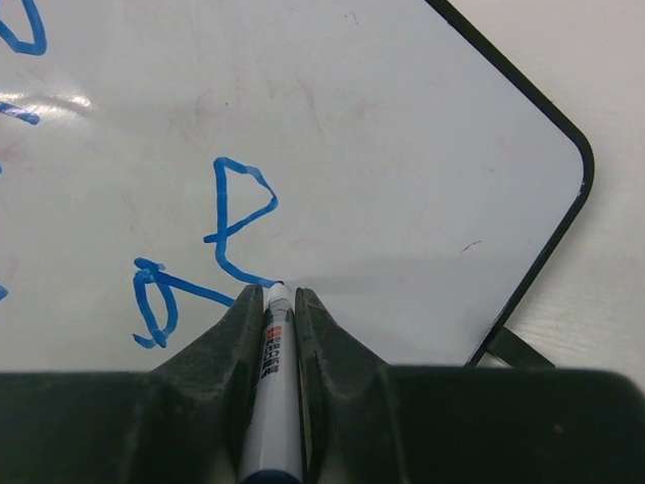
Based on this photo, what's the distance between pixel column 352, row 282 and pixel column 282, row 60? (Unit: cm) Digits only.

9.3

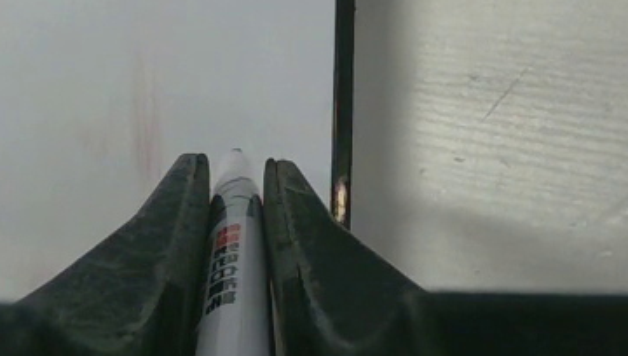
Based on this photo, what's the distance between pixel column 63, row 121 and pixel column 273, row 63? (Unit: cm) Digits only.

6.2

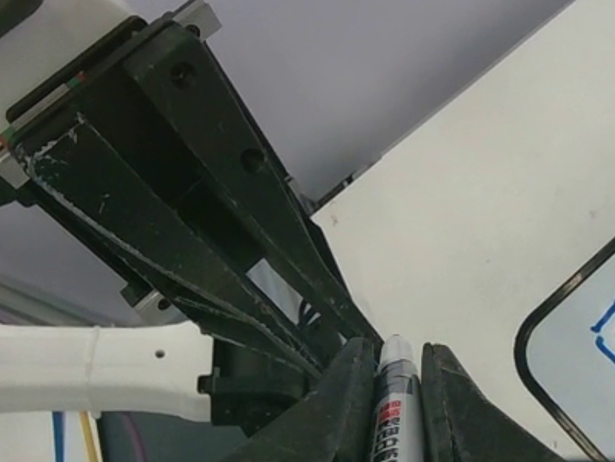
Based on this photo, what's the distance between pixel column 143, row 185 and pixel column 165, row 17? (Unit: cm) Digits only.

5.1

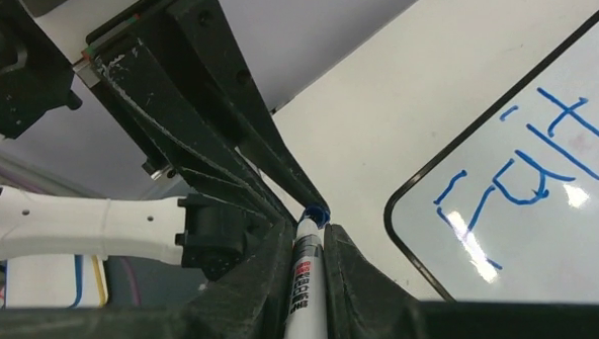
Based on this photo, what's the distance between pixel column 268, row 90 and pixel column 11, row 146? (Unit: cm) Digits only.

41.9

